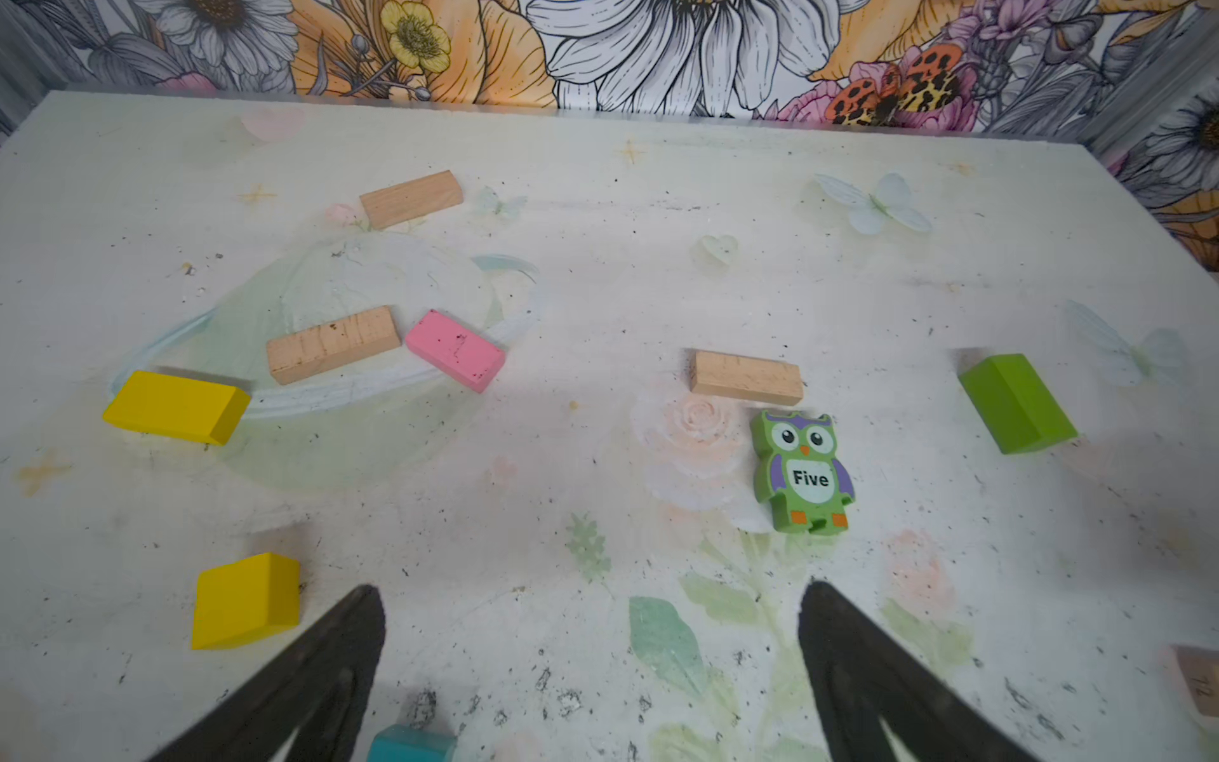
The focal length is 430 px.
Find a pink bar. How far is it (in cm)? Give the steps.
Position in the image: (454, 350)
Opposite edges: (415, 326), (496, 375)
Size in the image = sqrt((496 - 415)**2 + (375 - 326)**2) = 95 px
Physical size ~ 6.4 cm
Depth = focal length * physical size / size in the image = 430 * 6.4 / 95 = 29.0 cm
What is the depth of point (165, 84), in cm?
43.0
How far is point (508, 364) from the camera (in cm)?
29.8
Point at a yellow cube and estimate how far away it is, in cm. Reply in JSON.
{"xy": [243, 599], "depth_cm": 19.2}
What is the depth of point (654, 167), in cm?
42.0
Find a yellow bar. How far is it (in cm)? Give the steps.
Position in the image: (175, 407)
Opposite edges: (172, 436), (181, 378)
Size in the image = sqrt((181 - 172)**2 + (436 - 378)**2) = 59 px
Physical size ~ 3.3 cm
Depth = focal length * physical size / size in the image = 430 * 3.3 / 59 = 24.1 cm
